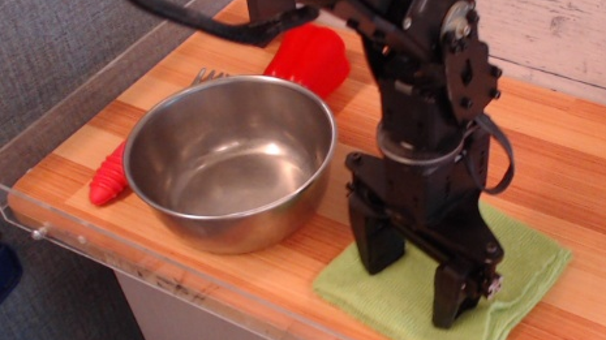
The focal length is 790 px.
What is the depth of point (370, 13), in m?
0.259
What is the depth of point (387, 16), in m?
0.267
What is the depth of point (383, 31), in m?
0.262
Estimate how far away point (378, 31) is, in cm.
26.9
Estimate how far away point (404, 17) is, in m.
0.266
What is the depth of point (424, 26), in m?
0.278
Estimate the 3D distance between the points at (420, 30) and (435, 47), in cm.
1.5
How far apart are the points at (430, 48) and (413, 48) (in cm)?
1.0
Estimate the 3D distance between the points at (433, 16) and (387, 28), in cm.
2.5
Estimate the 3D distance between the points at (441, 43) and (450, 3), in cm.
1.5
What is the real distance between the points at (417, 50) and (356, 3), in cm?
3.7
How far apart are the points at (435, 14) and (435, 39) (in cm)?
1.0
